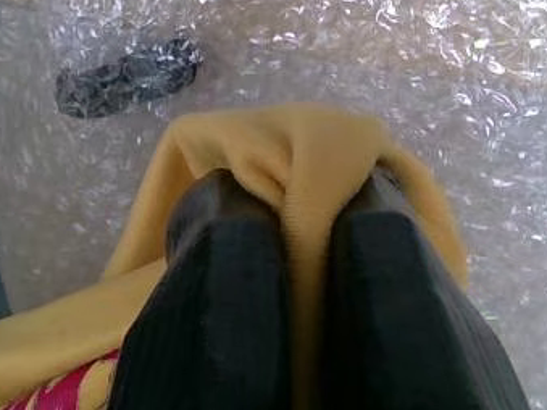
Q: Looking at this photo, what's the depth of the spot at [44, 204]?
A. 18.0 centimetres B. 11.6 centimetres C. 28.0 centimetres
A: C.
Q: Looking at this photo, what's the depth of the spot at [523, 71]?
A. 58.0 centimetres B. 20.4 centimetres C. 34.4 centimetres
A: B.
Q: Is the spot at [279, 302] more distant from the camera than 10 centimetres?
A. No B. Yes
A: A.
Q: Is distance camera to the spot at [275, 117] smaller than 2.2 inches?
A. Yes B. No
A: B.
